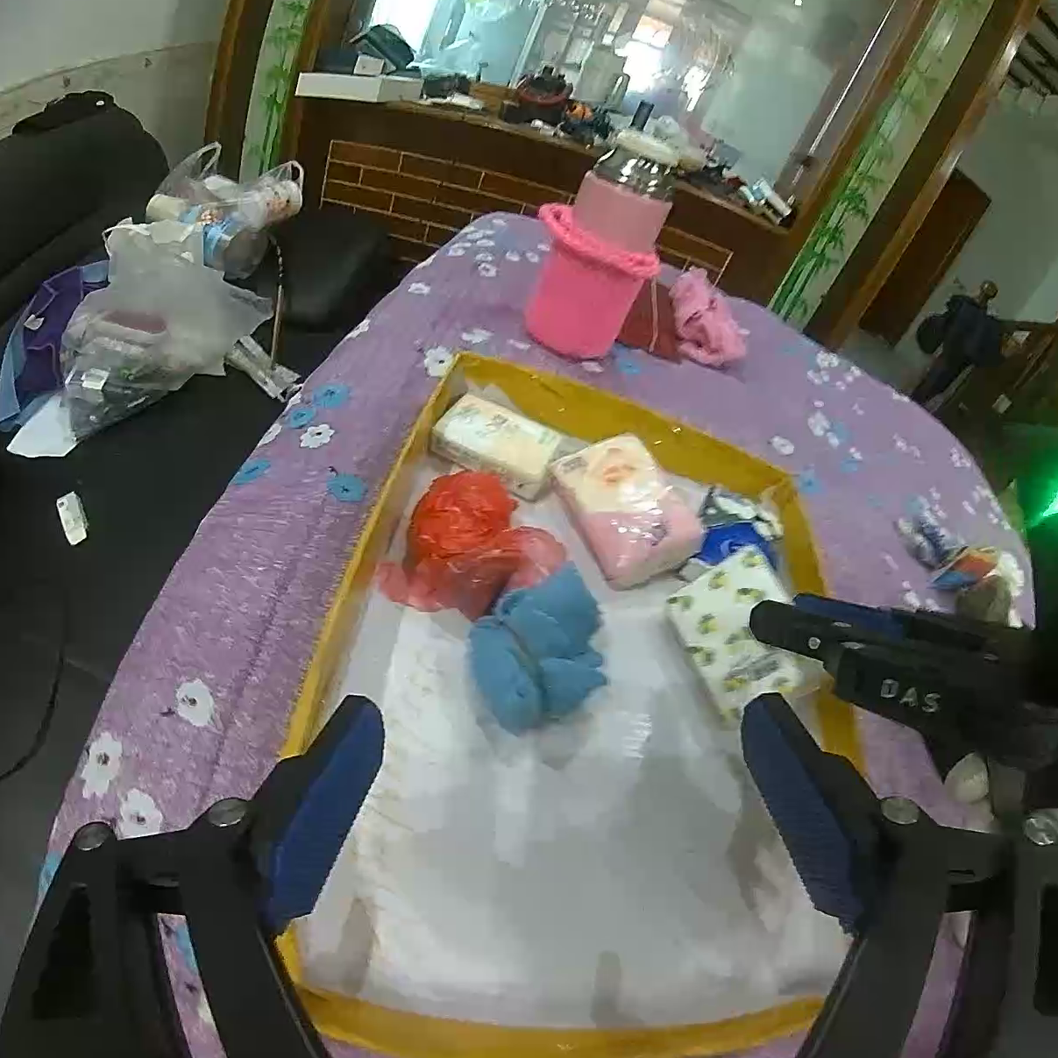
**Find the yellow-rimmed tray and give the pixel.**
[344, 624]

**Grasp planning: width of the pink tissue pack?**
5.4cm

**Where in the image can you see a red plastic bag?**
[467, 528]

